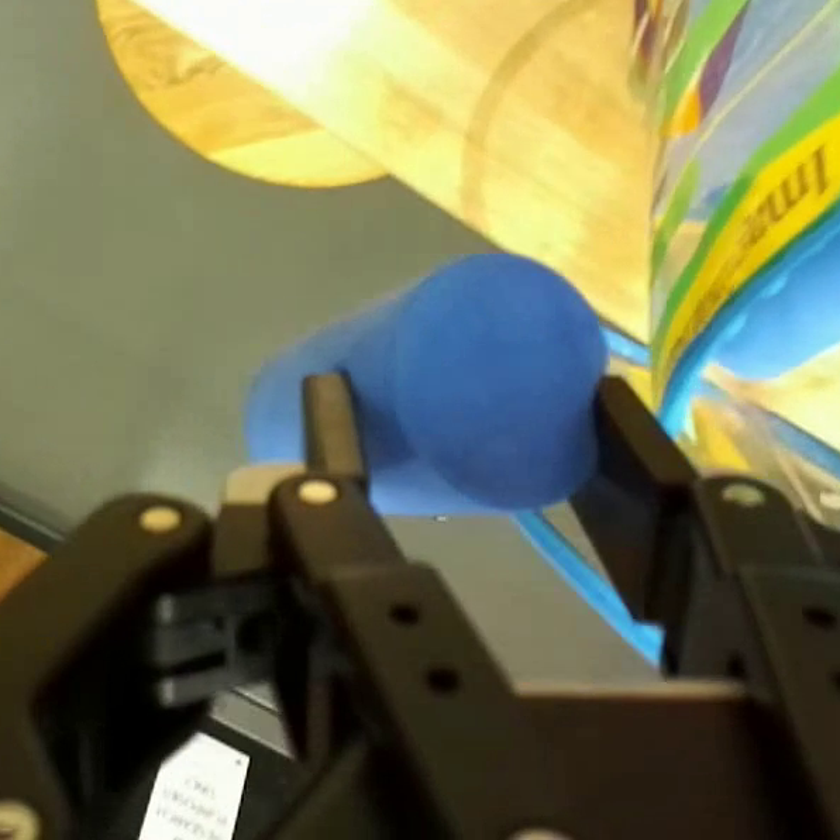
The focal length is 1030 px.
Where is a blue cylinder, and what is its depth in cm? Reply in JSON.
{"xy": [495, 377], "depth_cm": 15.2}
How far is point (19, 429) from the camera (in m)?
2.389
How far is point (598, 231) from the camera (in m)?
0.520
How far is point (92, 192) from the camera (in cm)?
186.0
